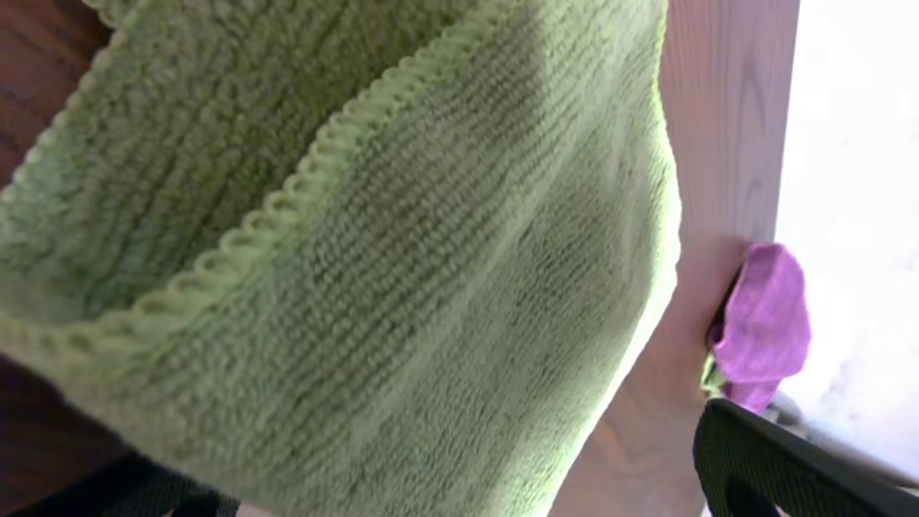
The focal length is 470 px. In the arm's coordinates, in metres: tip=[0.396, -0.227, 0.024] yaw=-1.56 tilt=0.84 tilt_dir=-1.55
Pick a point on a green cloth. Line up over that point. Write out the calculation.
Green cloth: at (339, 203)
Spot straight below the gripper: (458, 424)
Error right in the picture ≈ -0.023 m
Error up in the picture ≈ 0.053 m
Picture right, in the arm's axes = (cos(yaw), sin(yaw)) = (cos(-1.56), sin(-1.56)) = (0.011, -1.000)
Picture up, in the arm's axes = (-sin(yaw), cos(yaw)) = (1.000, 0.011)
Move = error right × picture right + error up × picture up = -0.023 × (0.011, -1.000) + 0.053 × (1.000, 0.011) = (0.053, 0.024) m
Goal = tip + move = (0.396, -0.227) + (0.053, 0.024) = (0.449, -0.203) m
Length of the move = √(0.053² + 0.024²) = 0.058 m
Lined up already (within 0.02 m)? 0.058 ≥ 0.02, so no
